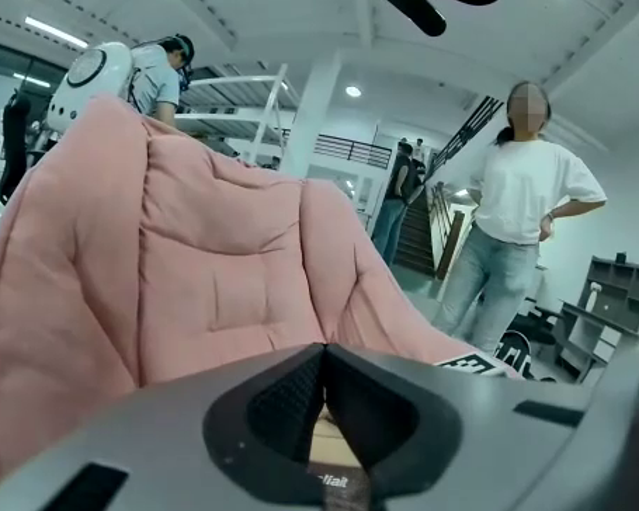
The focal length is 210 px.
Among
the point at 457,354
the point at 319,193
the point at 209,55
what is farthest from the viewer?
the point at 209,55

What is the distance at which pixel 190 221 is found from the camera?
309 mm

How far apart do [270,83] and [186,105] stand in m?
1.750

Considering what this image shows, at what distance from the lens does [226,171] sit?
1.158 feet

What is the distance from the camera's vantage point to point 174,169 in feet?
0.927

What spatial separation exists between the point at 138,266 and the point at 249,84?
2.188 metres

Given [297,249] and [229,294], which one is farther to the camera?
[297,249]

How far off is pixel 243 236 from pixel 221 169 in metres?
0.132

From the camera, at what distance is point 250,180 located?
0.393 metres

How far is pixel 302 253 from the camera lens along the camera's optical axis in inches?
19.70

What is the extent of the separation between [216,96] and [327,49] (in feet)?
4.543

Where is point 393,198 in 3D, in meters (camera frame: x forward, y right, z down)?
(2.554, 0.948, -0.716)

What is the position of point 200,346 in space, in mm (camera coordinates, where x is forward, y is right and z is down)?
(290, -182, 142)

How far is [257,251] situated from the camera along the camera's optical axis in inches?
16.73

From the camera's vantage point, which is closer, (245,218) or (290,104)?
(245,218)

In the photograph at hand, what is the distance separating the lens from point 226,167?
35.5cm

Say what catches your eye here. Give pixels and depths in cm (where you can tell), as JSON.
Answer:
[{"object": "seat", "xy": [216, 278], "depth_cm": 34.4}, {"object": "book", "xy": [337, 480]}, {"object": "standing person", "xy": [517, 222]}]

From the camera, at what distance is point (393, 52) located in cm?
160.6
